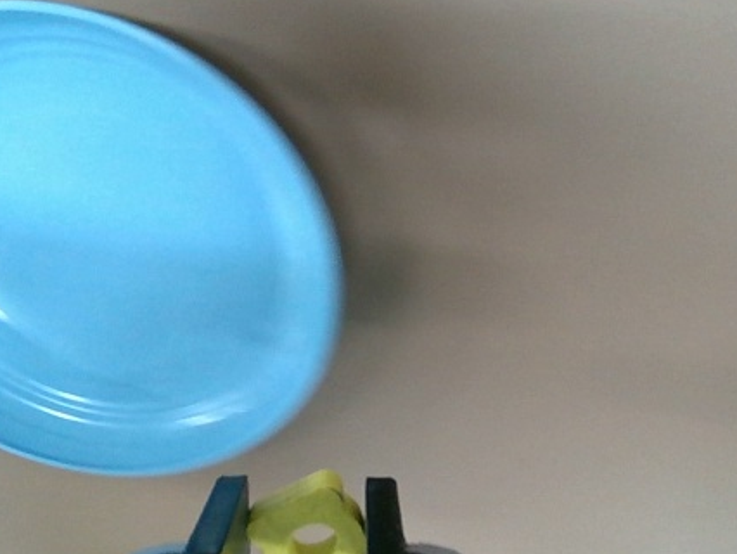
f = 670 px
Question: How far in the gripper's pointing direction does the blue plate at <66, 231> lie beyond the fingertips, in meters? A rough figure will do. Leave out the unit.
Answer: 0.10

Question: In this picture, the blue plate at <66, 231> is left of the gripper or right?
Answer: left

